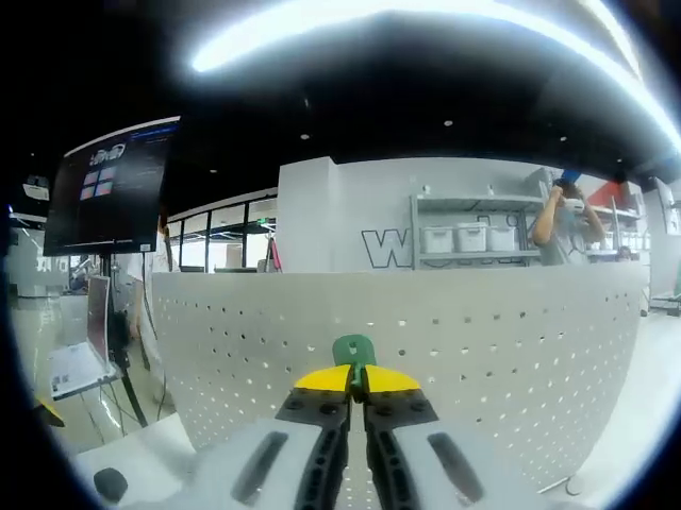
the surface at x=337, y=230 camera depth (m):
2.81
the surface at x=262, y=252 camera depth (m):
3.66
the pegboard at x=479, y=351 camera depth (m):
0.15
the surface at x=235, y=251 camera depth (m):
3.81
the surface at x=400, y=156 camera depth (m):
2.75
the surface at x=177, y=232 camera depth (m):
4.31
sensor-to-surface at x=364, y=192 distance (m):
2.77
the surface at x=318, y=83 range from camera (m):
1.60
